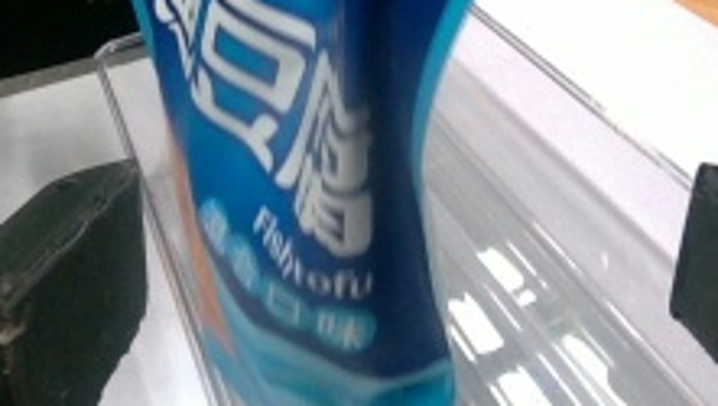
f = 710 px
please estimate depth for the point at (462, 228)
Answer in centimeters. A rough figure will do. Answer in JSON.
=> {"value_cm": 32}
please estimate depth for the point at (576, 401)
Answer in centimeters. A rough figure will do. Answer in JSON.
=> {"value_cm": 26}
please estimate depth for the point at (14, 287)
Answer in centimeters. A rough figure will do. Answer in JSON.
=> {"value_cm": 6}
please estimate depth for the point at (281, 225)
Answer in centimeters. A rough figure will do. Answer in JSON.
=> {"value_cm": 15}
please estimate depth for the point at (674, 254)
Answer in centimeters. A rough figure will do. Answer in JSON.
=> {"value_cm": 30}
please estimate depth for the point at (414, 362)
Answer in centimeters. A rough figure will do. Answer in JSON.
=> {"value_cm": 17}
